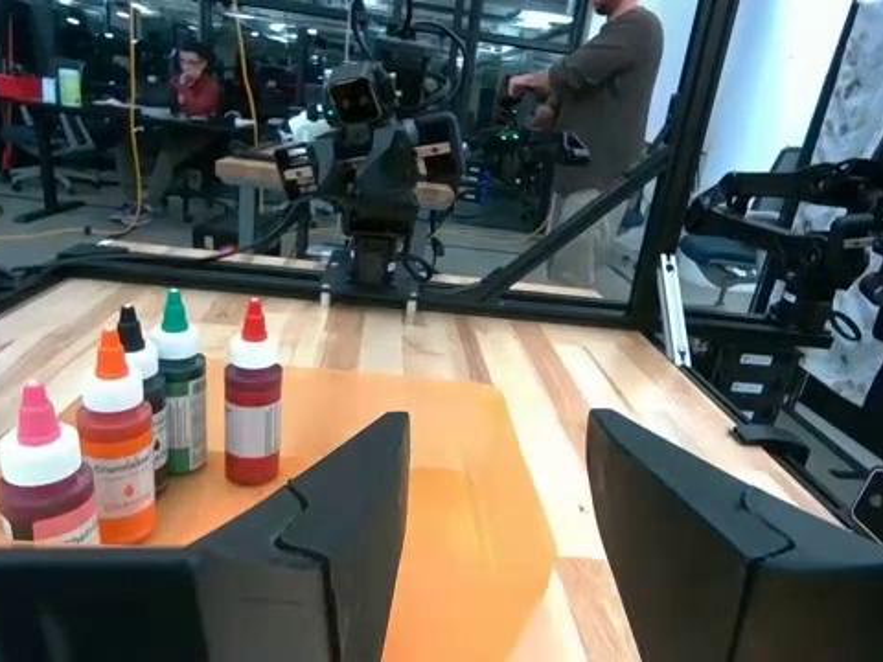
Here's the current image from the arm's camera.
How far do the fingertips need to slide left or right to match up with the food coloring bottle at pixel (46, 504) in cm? Left 17.1 cm
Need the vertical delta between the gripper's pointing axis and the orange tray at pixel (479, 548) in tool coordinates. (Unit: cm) Down 18.7 cm
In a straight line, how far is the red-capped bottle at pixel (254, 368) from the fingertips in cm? Roughly 27.5 cm
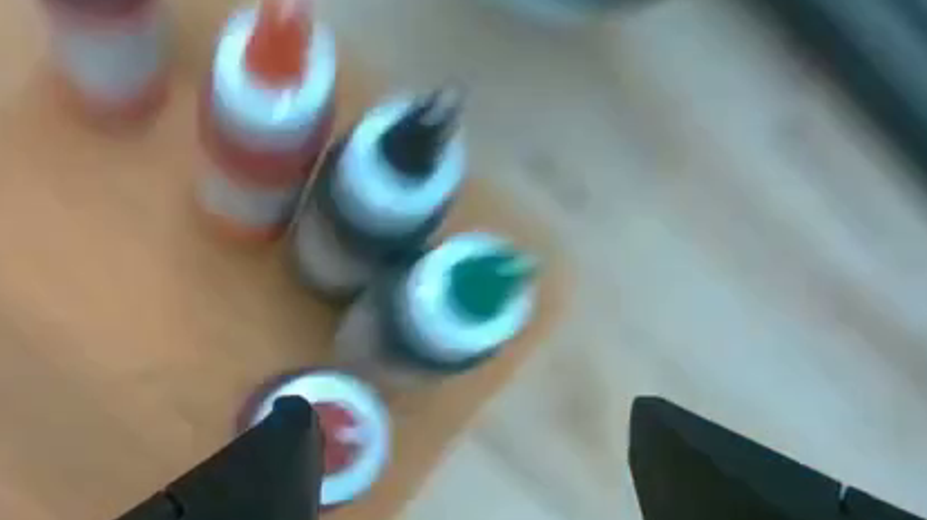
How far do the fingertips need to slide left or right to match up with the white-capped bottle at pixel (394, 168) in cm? Left 1.4 cm
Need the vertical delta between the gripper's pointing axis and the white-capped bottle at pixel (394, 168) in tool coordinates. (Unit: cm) Up 2.6 cm
